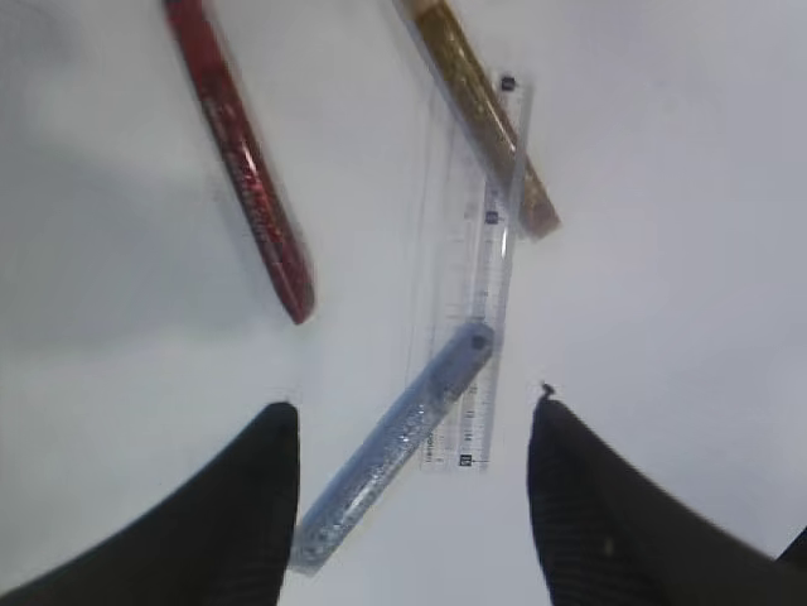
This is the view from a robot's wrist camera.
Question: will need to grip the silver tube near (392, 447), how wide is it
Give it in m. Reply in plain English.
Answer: Maybe 0.019 m.

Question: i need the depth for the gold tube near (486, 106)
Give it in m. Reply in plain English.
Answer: 0.235 m.

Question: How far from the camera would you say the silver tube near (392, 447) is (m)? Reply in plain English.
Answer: Its depth is about 0.258 m.

